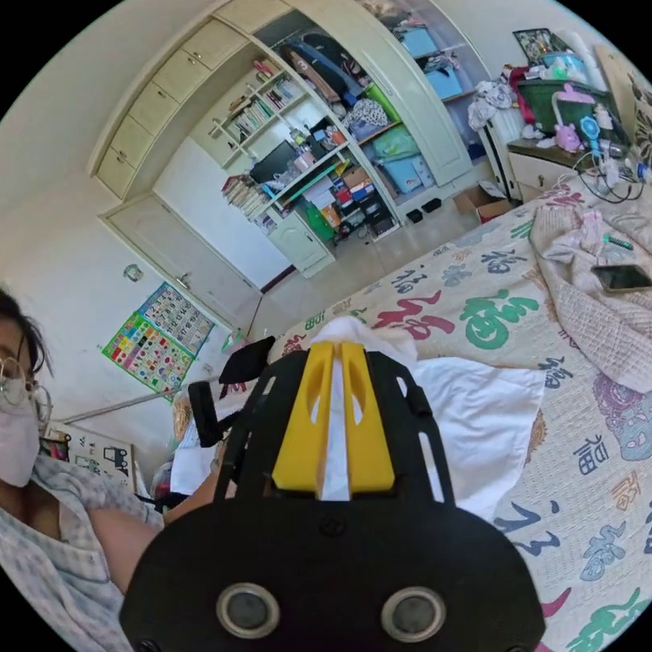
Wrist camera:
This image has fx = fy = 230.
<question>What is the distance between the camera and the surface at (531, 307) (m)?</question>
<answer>0.350 m.</answer>
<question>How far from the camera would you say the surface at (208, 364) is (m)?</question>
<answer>1.966 m.</answer>
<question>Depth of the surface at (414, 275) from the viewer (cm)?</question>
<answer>66.0 cm.</answer>
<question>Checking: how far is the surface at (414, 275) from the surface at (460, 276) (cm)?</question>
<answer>15.2 cm.</answer>
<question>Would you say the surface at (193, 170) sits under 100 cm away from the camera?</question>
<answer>No.</answer>
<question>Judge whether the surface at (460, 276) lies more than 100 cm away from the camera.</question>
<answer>No.</answer>
